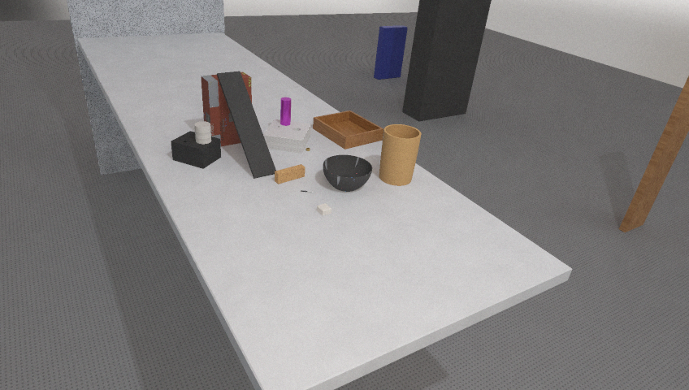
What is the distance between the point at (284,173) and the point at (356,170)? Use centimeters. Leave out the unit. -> 16.3
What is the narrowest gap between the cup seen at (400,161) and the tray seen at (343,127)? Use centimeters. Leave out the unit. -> 13.6
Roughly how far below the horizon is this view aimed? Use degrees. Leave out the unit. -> 30
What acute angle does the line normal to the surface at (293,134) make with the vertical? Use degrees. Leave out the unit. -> 3
